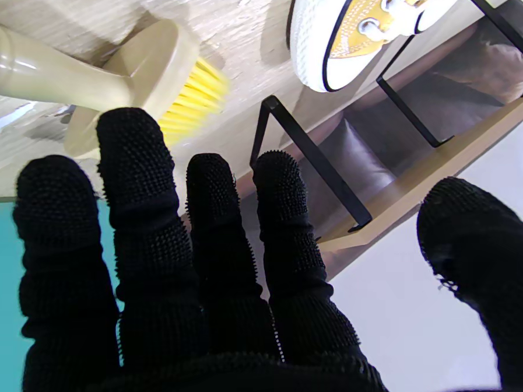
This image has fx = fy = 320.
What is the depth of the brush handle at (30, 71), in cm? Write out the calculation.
Real span ≈ 1.9 cm
Edges: (20, 98), (42, 43)
Span in pixels = √((42 - 20)² + (98 - 43)²) = 59 px
Depth = focal length · real span / span in pixels = 320 · 1.9 / 59 = 10.3 cm
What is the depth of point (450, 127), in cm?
54.9
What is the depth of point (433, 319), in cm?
45.9
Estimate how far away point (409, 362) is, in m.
0.445
